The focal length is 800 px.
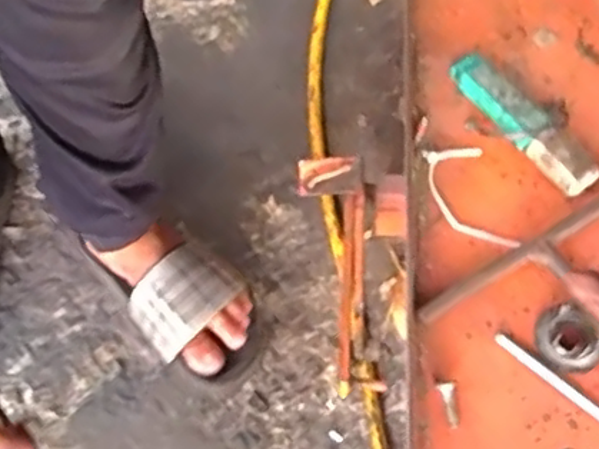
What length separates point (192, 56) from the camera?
99.3 centimetres

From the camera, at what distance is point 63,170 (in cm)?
76.1

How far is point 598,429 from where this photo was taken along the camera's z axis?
0.373 metres

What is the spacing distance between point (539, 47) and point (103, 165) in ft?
1.318

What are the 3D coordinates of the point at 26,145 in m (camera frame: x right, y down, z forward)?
(-0.324, -0.094, 0.952)

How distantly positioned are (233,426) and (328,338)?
0.132 metres

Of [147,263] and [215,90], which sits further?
[215,90]

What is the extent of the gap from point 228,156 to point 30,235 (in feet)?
0.776

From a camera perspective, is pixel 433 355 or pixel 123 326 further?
pixel 123 326

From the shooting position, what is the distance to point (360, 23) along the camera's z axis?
1036 millimetres

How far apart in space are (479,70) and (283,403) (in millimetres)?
453

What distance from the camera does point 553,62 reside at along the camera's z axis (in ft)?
1.571

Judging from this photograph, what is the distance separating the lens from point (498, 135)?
44.9 centimetres

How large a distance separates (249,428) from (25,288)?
0.944 feet

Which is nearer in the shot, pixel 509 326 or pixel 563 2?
pixel 509 326

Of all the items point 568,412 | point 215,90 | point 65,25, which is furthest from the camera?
point 215,90

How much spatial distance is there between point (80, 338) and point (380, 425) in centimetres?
32.2

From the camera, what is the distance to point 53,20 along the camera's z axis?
61.2 cm

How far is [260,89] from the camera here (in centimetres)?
97.7

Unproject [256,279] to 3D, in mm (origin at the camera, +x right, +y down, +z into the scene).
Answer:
(-46, 59, 861)

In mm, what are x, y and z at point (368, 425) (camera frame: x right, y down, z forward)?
(67, 197, 784)

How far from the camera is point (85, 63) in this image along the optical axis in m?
0.628

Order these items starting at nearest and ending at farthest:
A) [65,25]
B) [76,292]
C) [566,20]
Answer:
[566,20] < [65,25] < [76,292]
